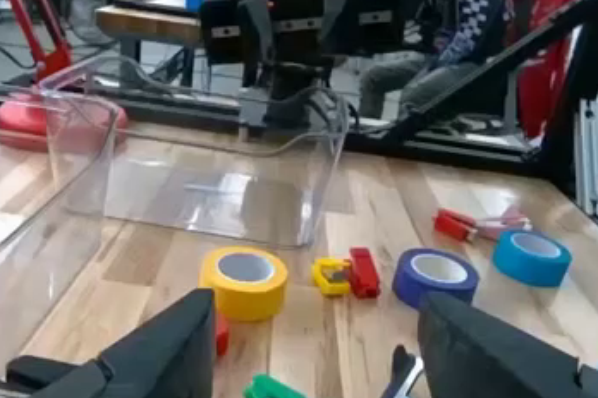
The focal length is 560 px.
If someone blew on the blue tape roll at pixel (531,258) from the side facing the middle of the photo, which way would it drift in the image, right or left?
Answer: right
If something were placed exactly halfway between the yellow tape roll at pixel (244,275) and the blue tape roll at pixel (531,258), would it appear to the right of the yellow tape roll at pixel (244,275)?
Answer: yes
